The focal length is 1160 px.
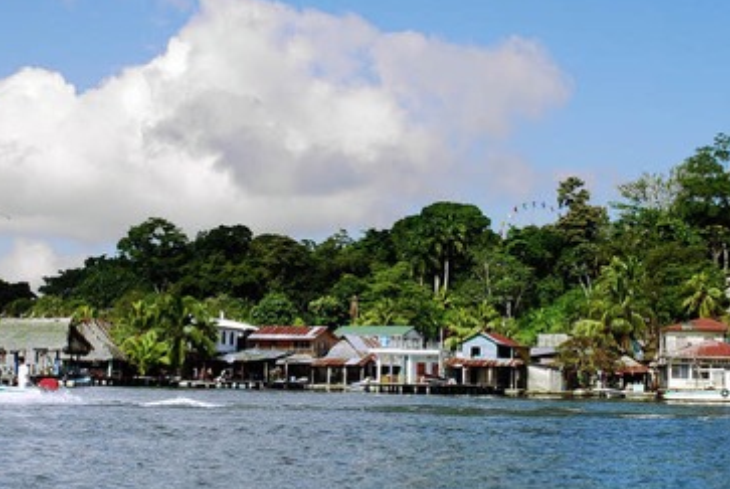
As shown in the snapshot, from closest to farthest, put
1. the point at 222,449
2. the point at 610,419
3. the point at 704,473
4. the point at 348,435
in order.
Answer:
the point at 704,473, the point at 222,449, the point at 348,435, the point at 610,419

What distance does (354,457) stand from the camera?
35.7 m

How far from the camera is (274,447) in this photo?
1548 inches

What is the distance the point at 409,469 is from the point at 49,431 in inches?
742

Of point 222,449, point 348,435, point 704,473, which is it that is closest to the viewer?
point 704,473

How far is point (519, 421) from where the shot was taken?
57699mm

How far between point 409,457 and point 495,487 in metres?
8.17

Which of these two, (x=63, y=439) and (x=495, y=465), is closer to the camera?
(x=495, y=465)

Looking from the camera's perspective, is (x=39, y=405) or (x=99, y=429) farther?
(x=39, y=405)

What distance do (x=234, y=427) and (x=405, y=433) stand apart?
767 cm

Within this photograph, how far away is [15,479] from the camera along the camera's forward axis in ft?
91.5

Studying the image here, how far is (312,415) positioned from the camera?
60509mm

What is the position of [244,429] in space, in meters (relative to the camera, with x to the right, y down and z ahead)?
(-5.08, 7.80, 48.56)

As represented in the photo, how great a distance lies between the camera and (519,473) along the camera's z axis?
31.5m

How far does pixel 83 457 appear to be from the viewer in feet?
113

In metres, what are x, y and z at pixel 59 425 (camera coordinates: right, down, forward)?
(-12.85, 7.62, 48.69)

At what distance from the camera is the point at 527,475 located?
1219 inches

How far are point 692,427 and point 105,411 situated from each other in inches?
1173

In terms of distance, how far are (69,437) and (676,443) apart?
22602 mm

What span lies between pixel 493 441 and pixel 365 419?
1456 cm

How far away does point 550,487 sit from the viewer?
1106 inches

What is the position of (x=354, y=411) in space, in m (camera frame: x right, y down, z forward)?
(-0.57, 9.55, 65.76)

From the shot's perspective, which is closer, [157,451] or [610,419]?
[157,451]
